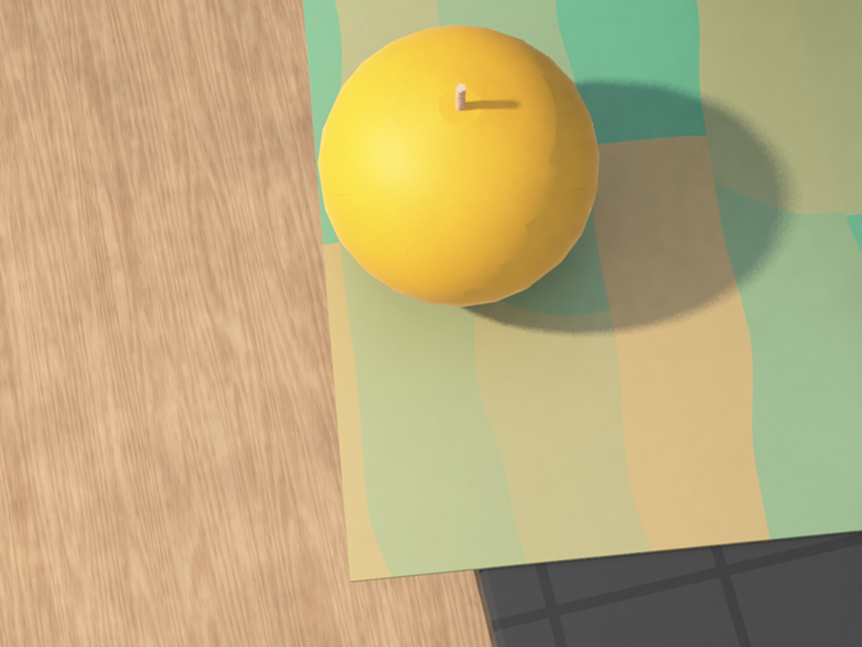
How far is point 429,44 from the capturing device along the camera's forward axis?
1.324 ft

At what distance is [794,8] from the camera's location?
481 millimetres

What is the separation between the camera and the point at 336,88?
0.473 meters

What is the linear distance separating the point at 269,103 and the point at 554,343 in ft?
3.521

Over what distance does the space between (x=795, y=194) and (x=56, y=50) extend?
3.822 ft

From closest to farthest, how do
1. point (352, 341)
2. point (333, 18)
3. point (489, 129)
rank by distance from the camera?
point (489, 129) → point (352, 341) → point (333, 18)

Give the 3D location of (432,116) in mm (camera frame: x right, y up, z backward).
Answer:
(0, 53, -391)

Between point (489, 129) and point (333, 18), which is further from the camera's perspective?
point (333, 18)

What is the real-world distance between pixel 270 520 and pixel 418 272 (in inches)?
38.09

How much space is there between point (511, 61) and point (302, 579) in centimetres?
97.8

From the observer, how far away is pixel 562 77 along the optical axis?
1.342 ft

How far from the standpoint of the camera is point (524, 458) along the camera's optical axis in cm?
43.4

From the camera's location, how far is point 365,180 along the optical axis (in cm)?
39.6

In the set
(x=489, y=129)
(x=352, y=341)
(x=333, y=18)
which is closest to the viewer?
(x=489, y=129)

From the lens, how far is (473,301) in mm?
416

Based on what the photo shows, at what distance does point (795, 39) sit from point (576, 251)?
0.100m

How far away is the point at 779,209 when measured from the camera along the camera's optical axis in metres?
0.459

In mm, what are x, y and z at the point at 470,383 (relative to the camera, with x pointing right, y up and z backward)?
(11, -17, -441)

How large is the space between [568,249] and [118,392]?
1019 mm

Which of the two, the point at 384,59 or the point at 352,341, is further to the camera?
the point at 352,341

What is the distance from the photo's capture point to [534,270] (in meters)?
0.409

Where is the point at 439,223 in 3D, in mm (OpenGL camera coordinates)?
(2, 25, -392)
